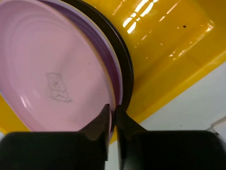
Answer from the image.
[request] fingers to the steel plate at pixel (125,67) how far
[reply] approx. 5cm
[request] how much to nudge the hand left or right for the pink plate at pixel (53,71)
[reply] 7cm to the left
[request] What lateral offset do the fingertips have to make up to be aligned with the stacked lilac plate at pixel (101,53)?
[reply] 1cm to the left
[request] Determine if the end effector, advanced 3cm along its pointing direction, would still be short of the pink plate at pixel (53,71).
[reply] yes
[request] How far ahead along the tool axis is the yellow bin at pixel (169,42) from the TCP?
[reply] approx. 9cm
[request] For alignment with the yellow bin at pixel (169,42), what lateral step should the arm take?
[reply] 8cm to the right
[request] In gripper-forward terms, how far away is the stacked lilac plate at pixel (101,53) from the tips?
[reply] approx. 4cm
